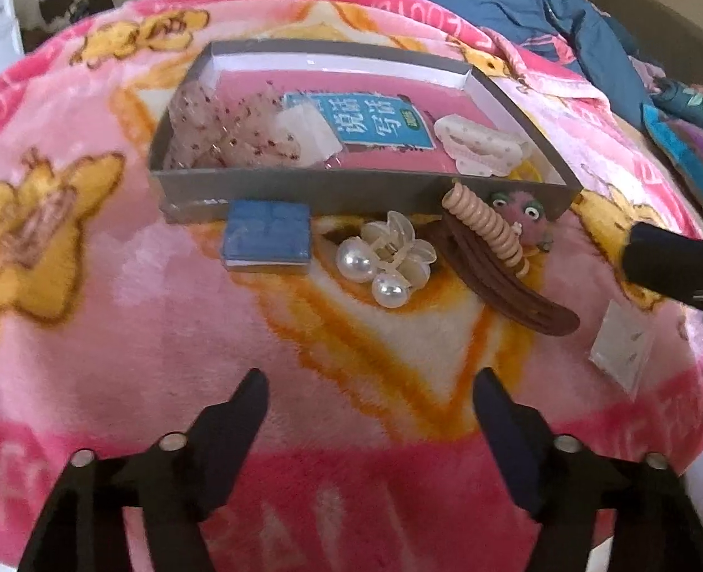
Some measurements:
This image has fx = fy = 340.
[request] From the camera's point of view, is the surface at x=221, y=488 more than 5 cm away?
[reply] Yes.
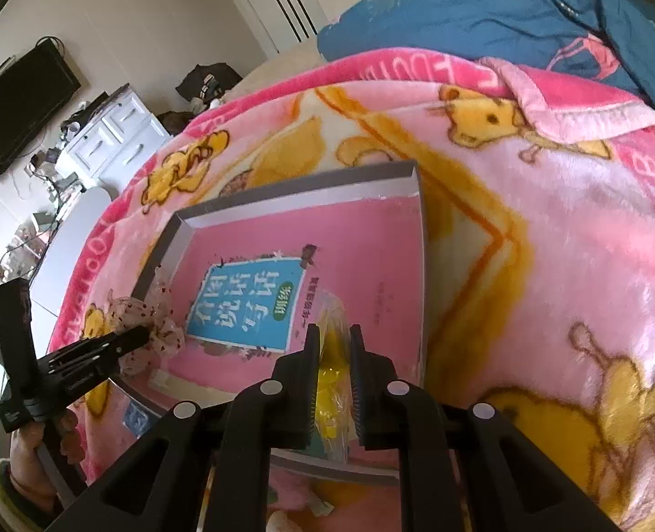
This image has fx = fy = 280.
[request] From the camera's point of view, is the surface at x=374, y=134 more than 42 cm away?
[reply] No.
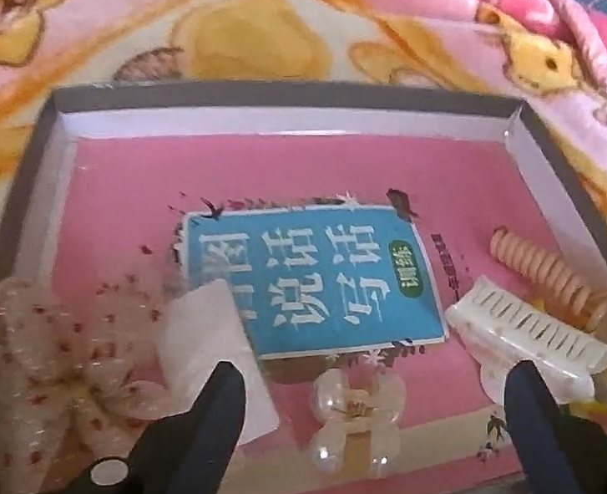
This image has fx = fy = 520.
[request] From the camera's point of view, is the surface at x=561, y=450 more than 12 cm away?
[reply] No.
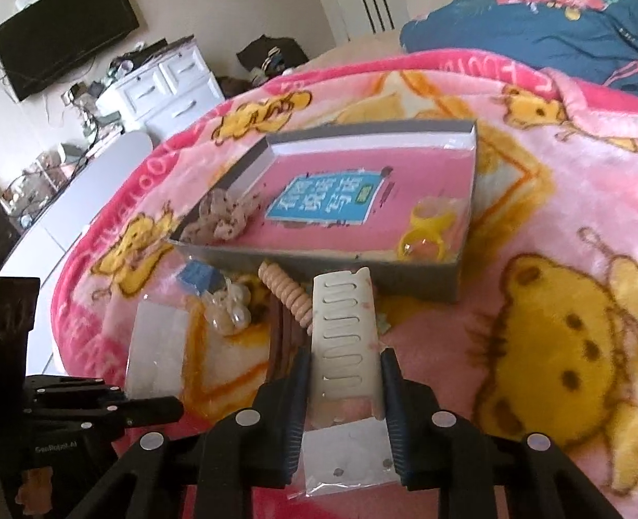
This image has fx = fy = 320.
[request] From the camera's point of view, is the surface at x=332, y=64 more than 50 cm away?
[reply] Yes.
